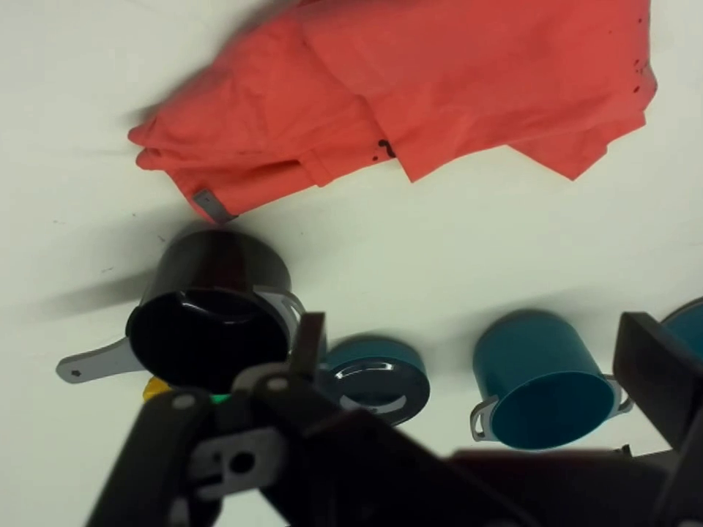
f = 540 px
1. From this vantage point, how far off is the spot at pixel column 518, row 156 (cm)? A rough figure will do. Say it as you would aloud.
forty-one centimetres
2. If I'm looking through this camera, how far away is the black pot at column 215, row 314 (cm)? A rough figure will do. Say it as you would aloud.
forty-seven centimetres
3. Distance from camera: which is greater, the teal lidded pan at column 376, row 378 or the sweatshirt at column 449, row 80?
the teal lidded pan
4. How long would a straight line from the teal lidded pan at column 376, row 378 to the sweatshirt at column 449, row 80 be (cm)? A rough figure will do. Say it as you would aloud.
twenty-eight centimetres
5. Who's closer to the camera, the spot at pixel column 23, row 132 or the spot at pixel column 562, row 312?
the spot at pixel column 23, row 132
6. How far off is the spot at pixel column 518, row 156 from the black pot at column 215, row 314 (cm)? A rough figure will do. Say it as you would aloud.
twenty-eight centimetres
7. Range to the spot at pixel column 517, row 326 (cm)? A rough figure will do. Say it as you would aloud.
forty-nine centimetres
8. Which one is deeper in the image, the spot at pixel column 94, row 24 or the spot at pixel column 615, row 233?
the spot at pixel column 615, row 233
